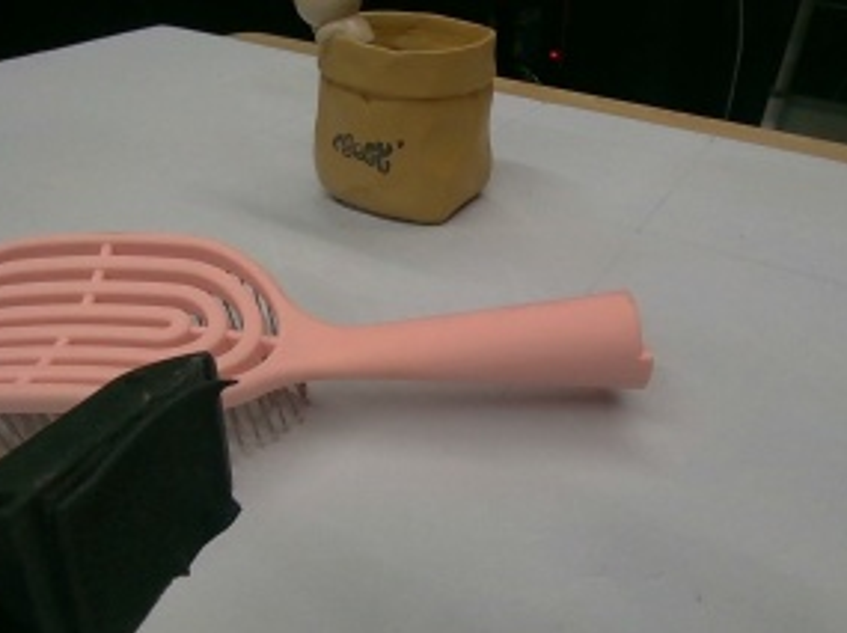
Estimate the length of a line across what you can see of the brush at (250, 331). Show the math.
True span ≈ 5.8 cm
Edges: (244, 259), (261, 439)
Span in the image = sqrt((261 - 244)^2 + (439 - 259)^2) = 181 px
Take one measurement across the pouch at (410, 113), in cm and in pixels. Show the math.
True span ≈ 7.6 cm
Edges: (319, 110), (488, 116)
Span in the image = sqrt((488 - 319)^2 + (116 - 110)^2) = 169 px
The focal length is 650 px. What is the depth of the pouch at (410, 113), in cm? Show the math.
Distance from the camera = focal length * true span / span in the image = 650 * 7.6 / 169 = 29.2 cm
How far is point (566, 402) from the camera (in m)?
0.209
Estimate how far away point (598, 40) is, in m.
1.784
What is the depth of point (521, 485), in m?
0.181
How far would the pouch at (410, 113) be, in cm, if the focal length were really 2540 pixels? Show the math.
Distance from the camera = focal length * true span / span in the image = 2540 * 7.6 / 169 = 114.2 cm
